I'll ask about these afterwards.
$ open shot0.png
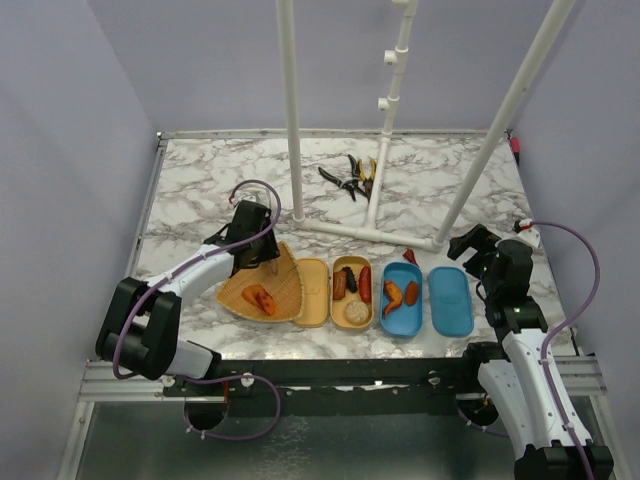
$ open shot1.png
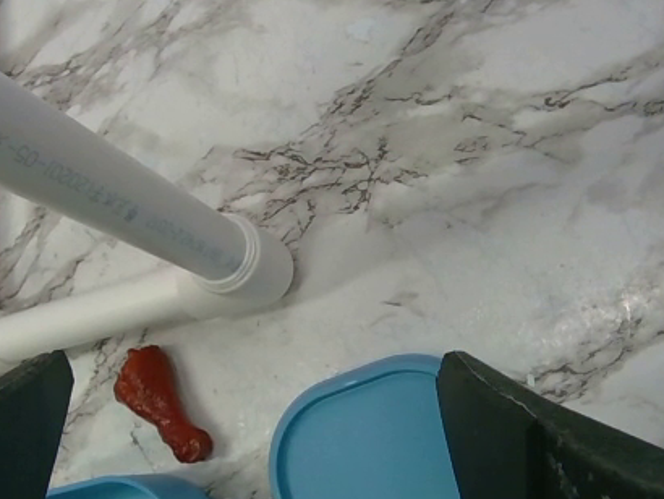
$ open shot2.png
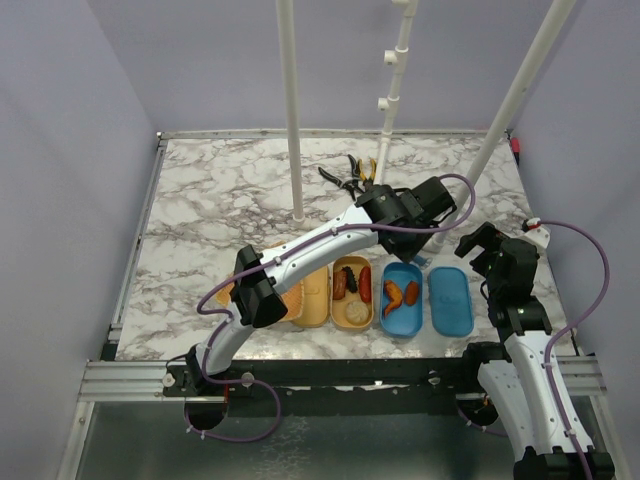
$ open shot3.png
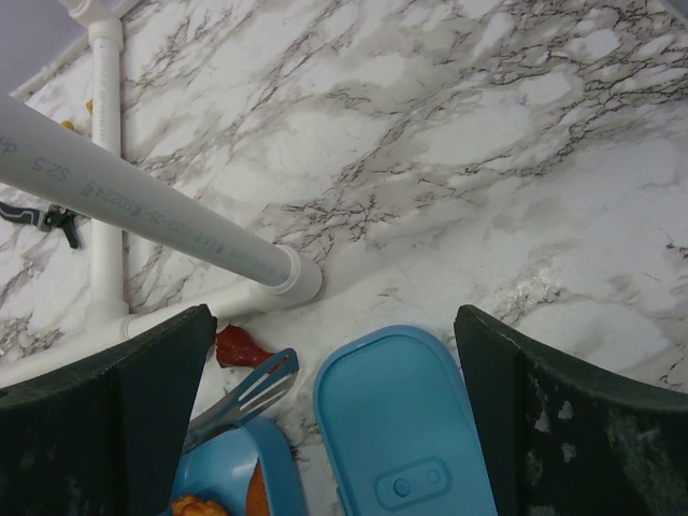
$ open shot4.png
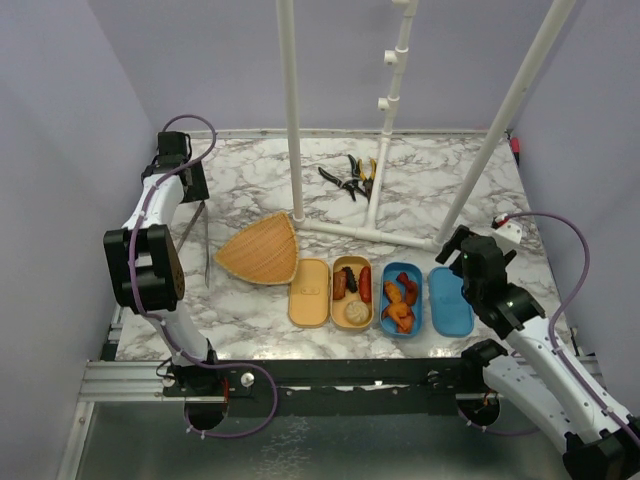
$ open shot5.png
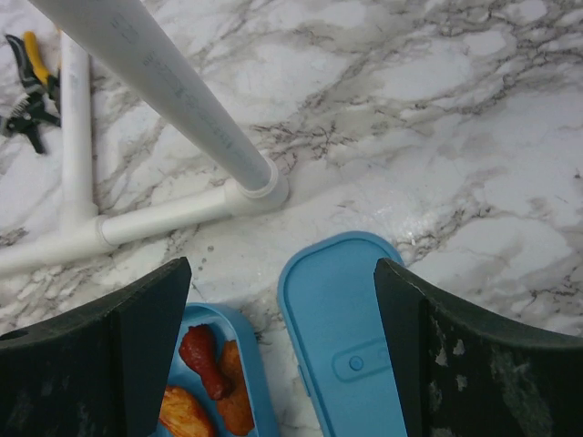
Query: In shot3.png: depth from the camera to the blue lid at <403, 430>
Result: 264 millimetres
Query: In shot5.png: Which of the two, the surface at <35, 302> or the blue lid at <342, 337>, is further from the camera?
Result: the surface at <35, 302>
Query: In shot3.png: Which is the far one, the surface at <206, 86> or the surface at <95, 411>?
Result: the surface at <206, 86>
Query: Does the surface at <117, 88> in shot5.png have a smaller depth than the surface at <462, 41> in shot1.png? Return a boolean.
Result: false
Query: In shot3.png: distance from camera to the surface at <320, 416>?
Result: 283 millimetres
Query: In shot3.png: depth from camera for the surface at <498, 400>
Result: 107 millimetres
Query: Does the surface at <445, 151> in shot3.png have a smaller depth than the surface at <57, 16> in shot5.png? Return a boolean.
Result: false
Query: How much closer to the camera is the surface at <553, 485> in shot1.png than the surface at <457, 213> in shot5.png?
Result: 184 millimetres
